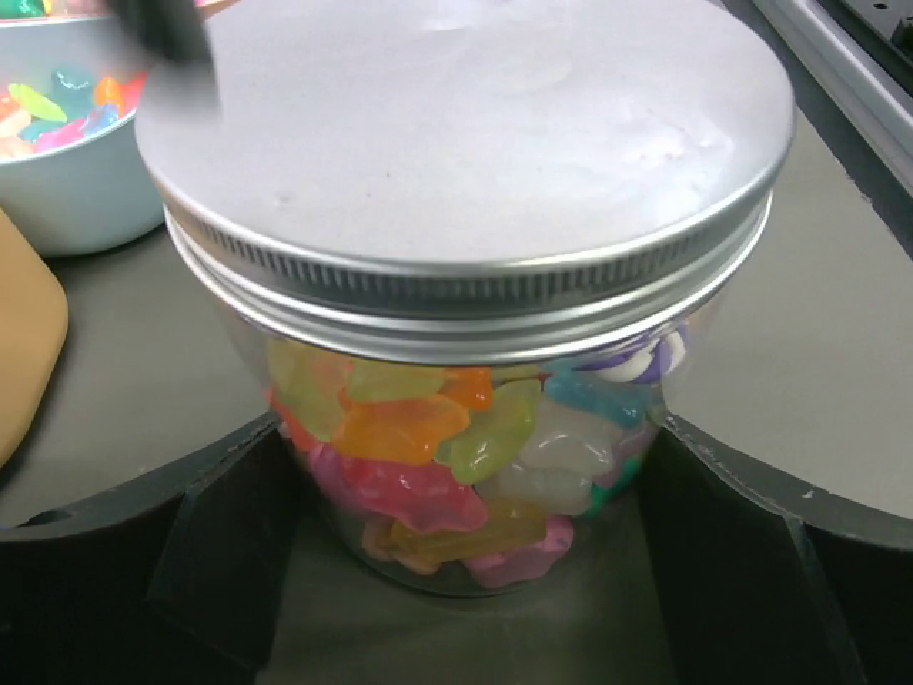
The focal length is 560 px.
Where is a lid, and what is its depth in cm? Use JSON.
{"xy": [430, 181], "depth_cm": 6.1}
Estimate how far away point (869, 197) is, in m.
0.212
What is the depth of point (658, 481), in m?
0.120
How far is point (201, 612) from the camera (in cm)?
8.7
